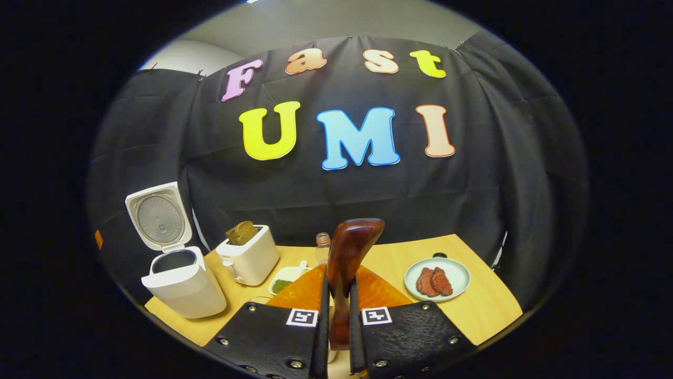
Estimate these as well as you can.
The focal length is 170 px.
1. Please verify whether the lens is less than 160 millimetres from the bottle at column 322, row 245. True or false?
false
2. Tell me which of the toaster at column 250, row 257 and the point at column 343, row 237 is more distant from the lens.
the toaster at column 250, row 257
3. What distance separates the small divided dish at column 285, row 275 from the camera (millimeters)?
482 millimetres
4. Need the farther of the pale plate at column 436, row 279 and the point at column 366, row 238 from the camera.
the pale plate at column 436, row 279
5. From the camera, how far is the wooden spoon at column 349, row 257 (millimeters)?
90 millimetres
